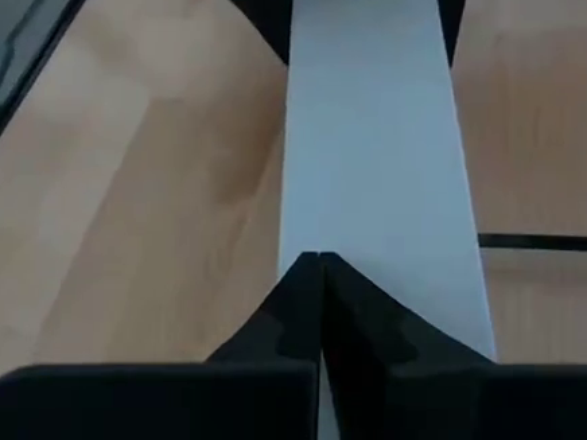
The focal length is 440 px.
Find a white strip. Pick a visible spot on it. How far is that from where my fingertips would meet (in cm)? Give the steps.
Where the fingertips would meet: pixel (320, 273), depth ≈ 10.9 cm
White strip: pixel (376, 195), depth ≈ 10.9 cm
Forward = object depth − fingertip depth = 10.9 − 10.9 = 0.0 cm
Right of the fingertips ≈ 1.4 cm
Down from the fingertips ≈ -1.9 cm
Straight-line distance = √(forward² + right² + down²) = √(0.0² + 1.4² + (-1.9)²) = 2.4 cm
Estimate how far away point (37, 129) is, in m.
0.251
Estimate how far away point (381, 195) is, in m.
0.108
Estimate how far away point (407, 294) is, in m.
0.096
